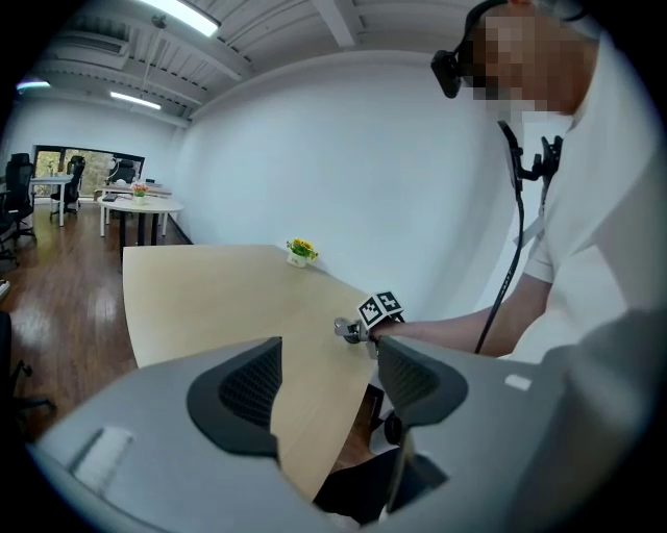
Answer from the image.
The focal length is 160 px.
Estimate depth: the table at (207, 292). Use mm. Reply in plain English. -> In camera coordinates, the table at (207, 292) has a depth of 438 mm.
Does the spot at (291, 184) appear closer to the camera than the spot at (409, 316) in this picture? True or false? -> False.
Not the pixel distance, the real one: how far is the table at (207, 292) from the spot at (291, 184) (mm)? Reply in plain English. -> The distance of the table at (207, 292) from the spot at (291, 184) is about 1014 mm.
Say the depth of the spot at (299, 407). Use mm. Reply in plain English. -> In this image, the depth of the spot at (299, 407) is roughly 243 mm.
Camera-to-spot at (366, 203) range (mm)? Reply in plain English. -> The distance between the lens and the spot at (366, 203) is 929 mm.
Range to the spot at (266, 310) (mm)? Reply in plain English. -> The spot at (266, 310) lies at roughly 491 mm from the camera.
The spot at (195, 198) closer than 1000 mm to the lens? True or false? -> False.
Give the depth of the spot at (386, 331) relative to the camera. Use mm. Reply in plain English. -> The spot at (386, 331) appears at a camera distance of 332 mm.
